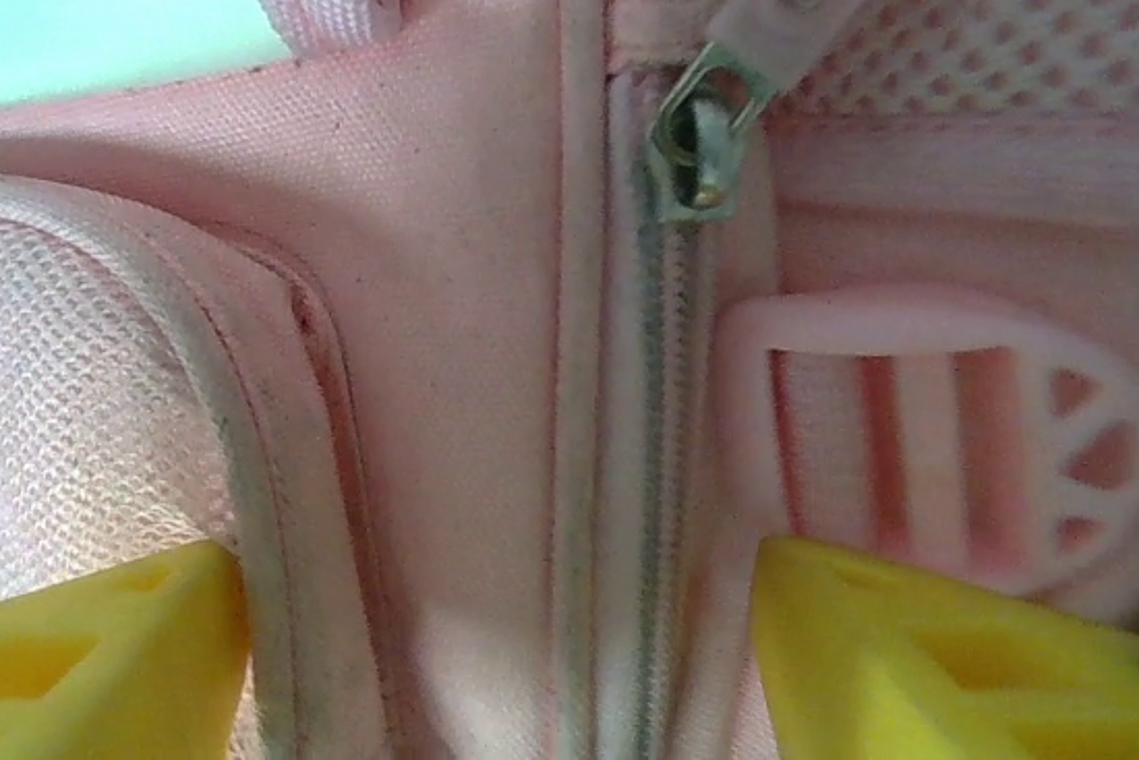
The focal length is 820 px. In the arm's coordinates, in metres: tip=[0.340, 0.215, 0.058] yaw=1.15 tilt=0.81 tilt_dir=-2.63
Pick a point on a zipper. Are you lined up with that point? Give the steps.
Zipper: at (665, 390)
Where the gripper would land if it went straight down: (510, 577)
Error right in the picture ≈ 0.018 m
Error up in the picture ≈ 0.023 m
Picture right, in the arm's axes = (cos(yaw), sin(yaw)) = (cos(1.15), sin(1.15)) = (0.408, 0.913)
Picture up, in the arm's axes = (-sin(yaw), cos(yaw)) = (-0.913, 0.408)
Move = error right · picture right + error up · picture up = 0.018 · (0.408, 0.913) + 0.023 · (-0.913, 0.408) = (-0.014, 0.026) m
Goal = tip + move = (0.340, 0.215) + (-0.014, 0.026) = (0.326, 0.241) m
Length of the move = √((-0.014)² + 0.026²) = 0.030 m
Lined up (within 0.02 m)? 0.030 ≥ 0.02, so no
